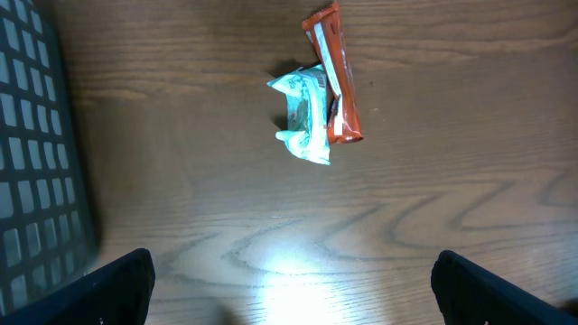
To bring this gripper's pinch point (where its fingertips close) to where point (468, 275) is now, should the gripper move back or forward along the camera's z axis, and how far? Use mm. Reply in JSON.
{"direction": "back", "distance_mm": 18}

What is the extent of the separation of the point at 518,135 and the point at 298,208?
1.080ft

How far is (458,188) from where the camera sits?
40.3 cm

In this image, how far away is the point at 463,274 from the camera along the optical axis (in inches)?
3.13

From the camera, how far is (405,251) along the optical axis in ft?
1.300

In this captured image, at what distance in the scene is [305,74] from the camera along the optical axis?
1.106 ft

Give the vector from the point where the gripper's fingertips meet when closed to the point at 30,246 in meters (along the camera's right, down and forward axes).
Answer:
(-0.209, 0.033, 0.139)

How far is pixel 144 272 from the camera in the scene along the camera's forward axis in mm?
95

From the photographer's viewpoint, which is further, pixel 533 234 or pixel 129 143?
pixel 533 234

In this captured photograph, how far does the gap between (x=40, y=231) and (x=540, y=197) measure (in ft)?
1.954

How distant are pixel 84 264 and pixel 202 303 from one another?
0.469 ft

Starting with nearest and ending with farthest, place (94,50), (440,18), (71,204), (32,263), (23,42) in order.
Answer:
(32,263)
(23,42)
(71,204)
(94,50)
(440,18)

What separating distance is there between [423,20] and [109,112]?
0.428 meters

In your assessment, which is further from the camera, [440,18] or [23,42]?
[440,18]

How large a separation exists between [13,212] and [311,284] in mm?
313

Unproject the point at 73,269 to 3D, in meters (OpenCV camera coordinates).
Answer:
(-0.219, 0.107, 0.292)

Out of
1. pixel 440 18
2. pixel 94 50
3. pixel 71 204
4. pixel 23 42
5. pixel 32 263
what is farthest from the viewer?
pixel 440 18

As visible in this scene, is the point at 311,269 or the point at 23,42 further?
the point at 311,269

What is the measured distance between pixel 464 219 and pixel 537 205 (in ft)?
0.373

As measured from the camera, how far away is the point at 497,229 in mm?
409

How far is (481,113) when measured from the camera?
0.406 meters

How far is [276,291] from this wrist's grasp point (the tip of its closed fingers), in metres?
0.314

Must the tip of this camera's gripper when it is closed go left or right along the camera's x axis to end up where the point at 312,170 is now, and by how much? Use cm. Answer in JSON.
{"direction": "right", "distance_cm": 2.8}

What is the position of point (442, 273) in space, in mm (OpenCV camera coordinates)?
(47, 34, 90)

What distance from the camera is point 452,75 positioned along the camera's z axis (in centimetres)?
40.2

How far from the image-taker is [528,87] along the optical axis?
1.354 feet

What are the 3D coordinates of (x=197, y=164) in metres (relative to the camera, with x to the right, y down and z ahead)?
(-0.118, 0.002, 0.370)
